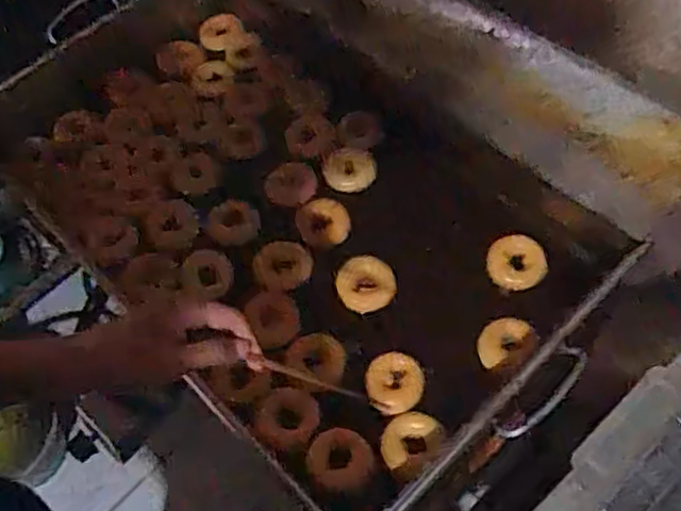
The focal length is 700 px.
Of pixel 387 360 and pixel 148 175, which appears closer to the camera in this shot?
pixel 387 360

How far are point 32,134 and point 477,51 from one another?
0.667m

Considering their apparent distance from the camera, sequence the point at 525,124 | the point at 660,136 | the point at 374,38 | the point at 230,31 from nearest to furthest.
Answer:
the point at 660,136 < the point at 525,124 < the point at 374,38 < the point at 230,31

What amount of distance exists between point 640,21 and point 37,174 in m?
0.816

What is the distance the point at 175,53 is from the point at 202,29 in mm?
64

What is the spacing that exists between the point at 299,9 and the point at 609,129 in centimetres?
47.9

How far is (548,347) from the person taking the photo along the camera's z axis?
2.393 feet

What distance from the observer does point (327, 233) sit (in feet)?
3.165

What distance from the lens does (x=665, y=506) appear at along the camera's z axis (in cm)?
72.9

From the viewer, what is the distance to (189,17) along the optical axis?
1.135m

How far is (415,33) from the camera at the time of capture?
0.950m

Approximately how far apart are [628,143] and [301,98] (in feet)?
1.598

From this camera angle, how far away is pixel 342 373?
2.767ft

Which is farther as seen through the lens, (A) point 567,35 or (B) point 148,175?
(B) point 148,175

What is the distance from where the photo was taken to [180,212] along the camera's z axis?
0.990m

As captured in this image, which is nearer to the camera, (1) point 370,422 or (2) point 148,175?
(1) point 370,422

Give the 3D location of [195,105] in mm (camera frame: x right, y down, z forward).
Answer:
(-216, -223, 1053)

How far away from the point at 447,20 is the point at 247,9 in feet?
1.084

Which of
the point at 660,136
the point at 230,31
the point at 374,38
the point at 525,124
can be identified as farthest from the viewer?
the point at 230,31

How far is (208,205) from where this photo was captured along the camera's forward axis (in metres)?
0.997

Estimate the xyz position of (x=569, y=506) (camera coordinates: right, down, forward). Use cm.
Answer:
(21.7, 23.7, 66.0)

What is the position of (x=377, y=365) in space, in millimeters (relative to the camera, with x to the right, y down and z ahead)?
(44, 133, 846)

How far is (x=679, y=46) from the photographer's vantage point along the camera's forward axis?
750 mm
